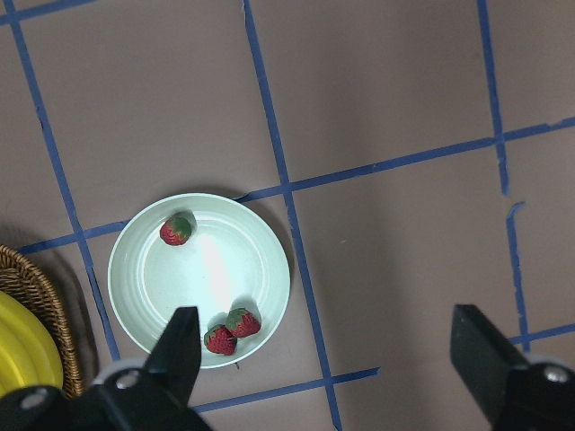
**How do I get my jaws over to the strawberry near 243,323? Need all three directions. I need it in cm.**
7.4 cm left, 14.0 cm down and 27.4 cm forward in the hand's frame.

